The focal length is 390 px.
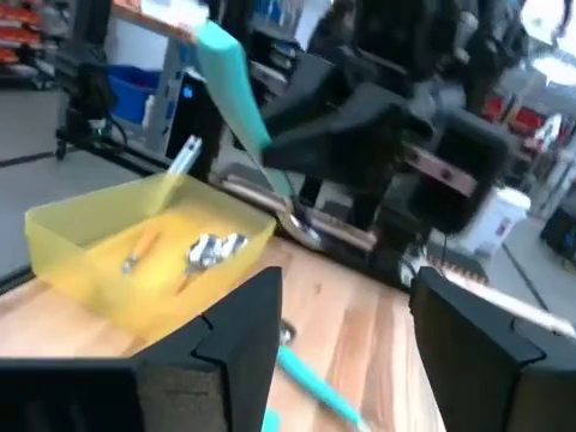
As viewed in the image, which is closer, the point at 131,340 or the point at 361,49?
the point at 361,49

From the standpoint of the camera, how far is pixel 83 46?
2.210 ft

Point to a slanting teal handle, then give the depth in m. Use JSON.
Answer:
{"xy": [226, 72], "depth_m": 0.141}

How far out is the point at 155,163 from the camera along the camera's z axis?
76.3 cm

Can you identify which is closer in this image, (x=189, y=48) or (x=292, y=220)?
(x=292, y=220)

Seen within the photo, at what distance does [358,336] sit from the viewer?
503 mm

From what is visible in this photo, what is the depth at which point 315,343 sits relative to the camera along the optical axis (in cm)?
46.4

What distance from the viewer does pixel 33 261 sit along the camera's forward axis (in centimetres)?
40.6

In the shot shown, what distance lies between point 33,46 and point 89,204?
3.751 meters

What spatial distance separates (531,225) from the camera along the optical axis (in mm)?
4915

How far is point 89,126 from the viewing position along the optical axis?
728 millimetres

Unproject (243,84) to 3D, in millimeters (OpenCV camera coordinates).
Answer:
(-17, -49, 147)

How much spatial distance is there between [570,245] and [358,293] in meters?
4.797

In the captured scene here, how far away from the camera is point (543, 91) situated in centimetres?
426.9

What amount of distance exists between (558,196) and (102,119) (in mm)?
5271

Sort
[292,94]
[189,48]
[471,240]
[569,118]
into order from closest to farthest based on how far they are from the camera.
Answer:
[292,94]
[189,48]
[471,240]
[569,118]

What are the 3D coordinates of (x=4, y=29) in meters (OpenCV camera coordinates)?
(-2.198, -1.449, 3.134)

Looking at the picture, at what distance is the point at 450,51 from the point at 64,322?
398 millimetres
